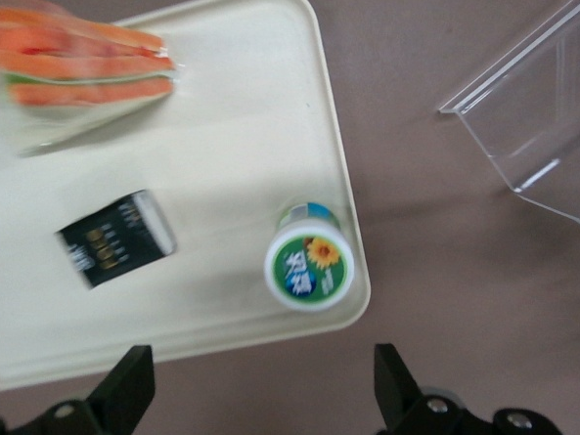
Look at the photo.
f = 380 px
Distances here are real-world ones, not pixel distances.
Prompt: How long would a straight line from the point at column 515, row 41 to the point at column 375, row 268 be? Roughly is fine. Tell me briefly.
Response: Close to 20 cm.

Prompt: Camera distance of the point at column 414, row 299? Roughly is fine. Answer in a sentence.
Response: It's roughly 32 cm from the lens.

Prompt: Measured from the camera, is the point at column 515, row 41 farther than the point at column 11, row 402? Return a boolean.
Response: false

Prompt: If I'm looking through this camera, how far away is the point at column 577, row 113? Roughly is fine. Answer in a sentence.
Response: I'd say 28 cm.

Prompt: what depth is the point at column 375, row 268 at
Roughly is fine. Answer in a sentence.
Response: I'd estimate 31 cm.

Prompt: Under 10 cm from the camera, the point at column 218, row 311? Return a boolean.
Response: false

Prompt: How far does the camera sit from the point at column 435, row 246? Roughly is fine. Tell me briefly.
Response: 31 cm or so.

